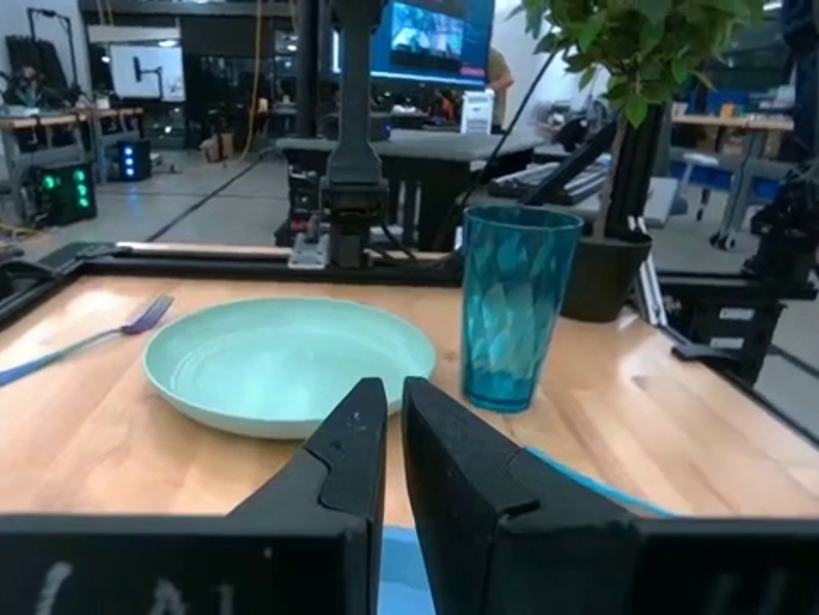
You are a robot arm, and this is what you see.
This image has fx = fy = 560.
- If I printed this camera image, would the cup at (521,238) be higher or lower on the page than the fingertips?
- In the camera image, the cup at (521,238) appears higher than the fingertips.
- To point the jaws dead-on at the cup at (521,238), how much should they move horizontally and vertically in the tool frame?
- Shift 119 mm right and 29 mm down.
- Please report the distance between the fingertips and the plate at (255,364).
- My estimate: 408 mm.
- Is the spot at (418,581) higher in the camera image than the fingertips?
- No.
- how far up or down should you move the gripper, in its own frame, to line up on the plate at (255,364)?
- Move 163 mm down.
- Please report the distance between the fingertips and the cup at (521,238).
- My estimate: 313 mm.
